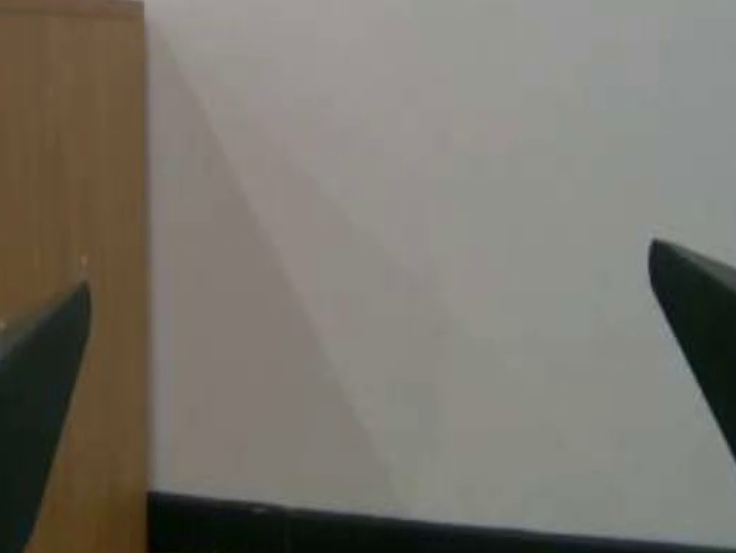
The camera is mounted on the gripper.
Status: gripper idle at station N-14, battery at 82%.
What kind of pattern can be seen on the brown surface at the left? Vertical wood grain
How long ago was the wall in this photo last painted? The photo can't show when the wall was last painted.
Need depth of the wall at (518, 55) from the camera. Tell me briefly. Roughly 67.0 centimeters from the viewpoint.
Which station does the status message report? The status message reports station N-14.
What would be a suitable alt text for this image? Two dark gripper fingers frame a plain pale wall beside a brown wooden panel.
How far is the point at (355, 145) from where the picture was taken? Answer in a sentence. It's roughly 68.6 centimeters from the lens.
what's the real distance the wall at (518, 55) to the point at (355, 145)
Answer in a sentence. I'd say 16.9 centimeters.
